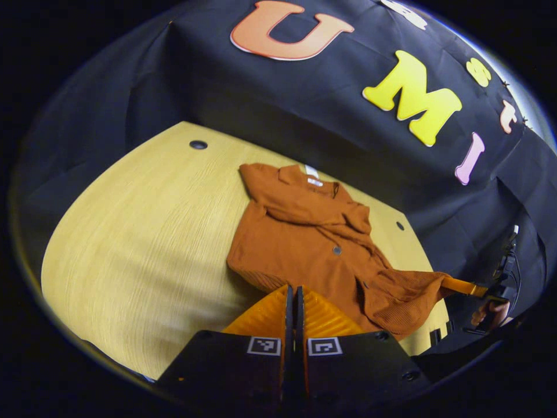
The direct distance between the rust-orange buttoned garment at (300, 238) and point (301, 182) works out to nine inches.
From point (415, 108) to point (331, 108) it is twelve inches.
The picture puts point (331, 108) at a depth of eighteen inches.
The distance from the camera to the rust-orange buttoned garment at (300, 238) exceeds that to point (161, 235) by five inches.
The camera is separated from point (374, 339) by two inches.
